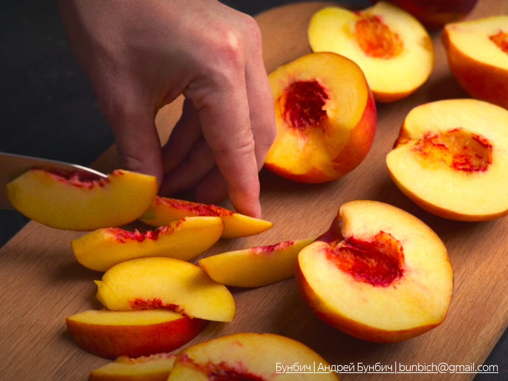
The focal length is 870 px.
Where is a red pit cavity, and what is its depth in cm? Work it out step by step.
Position in the image: (370, 258)
Edge pixels: (327, 253), (403, 262)
Size in pixels = √((403 - 327)² + (262 - 253)²) = 77 px
Physical size ≈ 3.6 cm
Distance = focal length · physical size / size in pixels = 870 · 3.6 / 77 = 40.7 cm
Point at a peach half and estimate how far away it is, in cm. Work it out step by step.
Position in the image: (376, 273)
Edge pixels: (300, 253), (450, 293)
Size in pixels = √((450 - 300)² + (293 - 253)²) = 155 px
Physical size ≈ 6.9 cm
Distance = focal length · physical size / size in pixels = 870 · 6.9 / 155 = 38.7 cm
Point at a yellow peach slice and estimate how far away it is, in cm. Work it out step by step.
Position in the image: (148, 243)
Edge pixels: (73, 252), (223, 229)
Size in pixels = √((223 - 73)² + (252 - 229)²) = 152 px
Physical size ≈ 7.2 cm
Distance = focal length · physical size / size in pixels = 870 · 7.2 / 152 = 41.2 cm
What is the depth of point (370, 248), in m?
0.408
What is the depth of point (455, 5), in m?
0.543
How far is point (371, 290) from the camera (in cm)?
38.1
